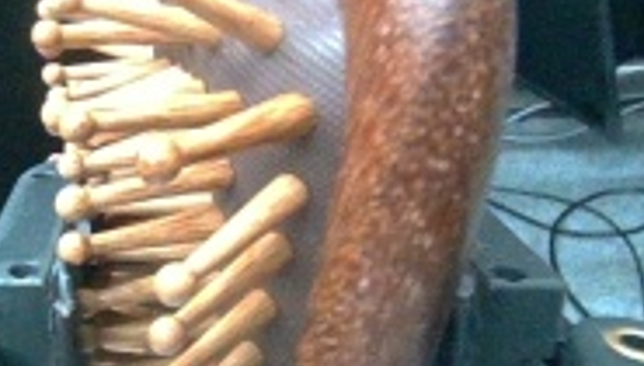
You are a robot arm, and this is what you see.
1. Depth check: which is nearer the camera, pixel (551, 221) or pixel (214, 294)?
Pixel (214, 294) is the nearer one.
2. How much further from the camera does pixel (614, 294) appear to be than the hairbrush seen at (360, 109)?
By about 143.5 cm.
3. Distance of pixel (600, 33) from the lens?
Looks like 173.1 cm.
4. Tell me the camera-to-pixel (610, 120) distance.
The camera is 187.5 cm from pixel (610, 120).
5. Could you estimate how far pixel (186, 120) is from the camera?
8.3 cm.
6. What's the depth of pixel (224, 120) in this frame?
The camera is 8.4 cm from pixel (224, 120).
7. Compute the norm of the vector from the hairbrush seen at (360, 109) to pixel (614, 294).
They're about 153.5 cm apart.
